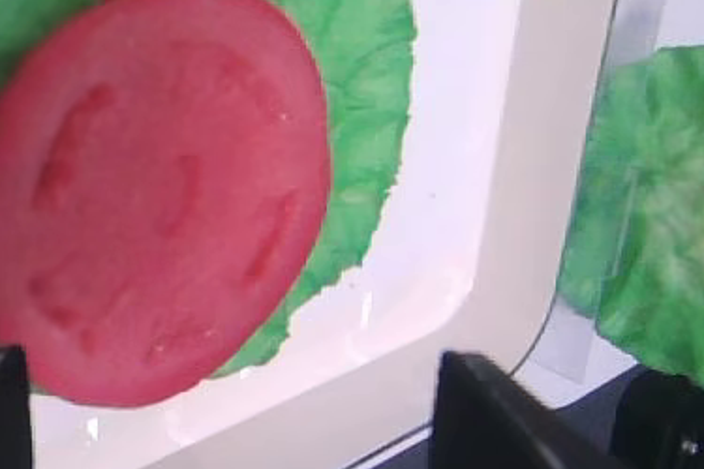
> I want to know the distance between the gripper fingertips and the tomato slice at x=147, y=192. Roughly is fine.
5 cm
